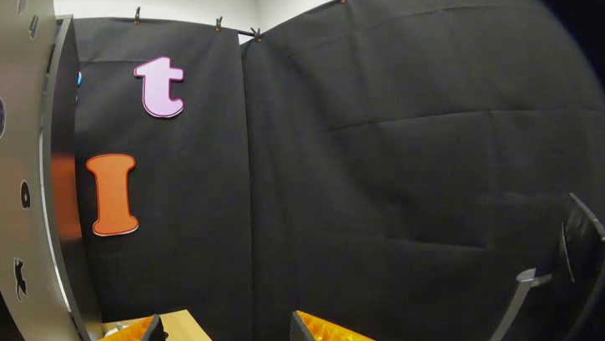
> Which is the more distant of the spot at pixel (400, 27) and the spot at pixel (323, 100)?
spot at pixel (323, 100)
> Which is the more distant of the spot at pixel (319, 24) and the spot at pixel (116, 223)?
spot at pixel (319, 24)
> Which is the more distant of the spot at pixel (190, 75) and the spot at pixel (236, 6)?
spot at pixel (236, 6)
> What's the depth to the spot at pixel (320, 240)? I need it in inches. Just the number.
36.4
